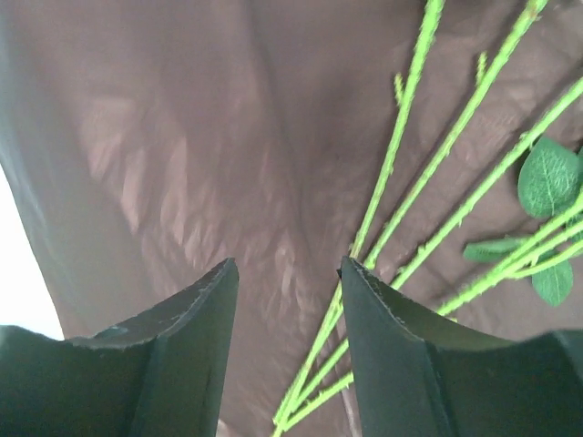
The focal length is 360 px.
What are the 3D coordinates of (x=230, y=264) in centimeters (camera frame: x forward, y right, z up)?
(13.7, -2.4, -1.6)

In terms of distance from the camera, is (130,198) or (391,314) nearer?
(391,314)

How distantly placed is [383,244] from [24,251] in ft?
1.130

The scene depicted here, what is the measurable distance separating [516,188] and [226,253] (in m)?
0.190

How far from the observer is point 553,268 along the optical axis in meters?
0.191

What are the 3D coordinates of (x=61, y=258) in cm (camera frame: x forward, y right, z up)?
(32.7, -21.5, -3.2)

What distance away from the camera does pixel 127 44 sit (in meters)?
0.237

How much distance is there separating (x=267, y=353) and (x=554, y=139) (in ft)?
0.776

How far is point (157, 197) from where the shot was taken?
268 mm

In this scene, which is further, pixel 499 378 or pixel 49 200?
pixel 49 200

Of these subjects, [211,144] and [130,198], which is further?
[130,198]

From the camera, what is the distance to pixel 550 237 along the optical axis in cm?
18.2

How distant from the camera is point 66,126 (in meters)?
0.274

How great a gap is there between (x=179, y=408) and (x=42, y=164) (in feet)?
0.994

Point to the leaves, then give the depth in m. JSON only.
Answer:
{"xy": [549, 173], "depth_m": 0.176}

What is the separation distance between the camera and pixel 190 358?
0.079m

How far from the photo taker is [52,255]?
0.331 meters

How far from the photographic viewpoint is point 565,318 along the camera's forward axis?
20.4 cm
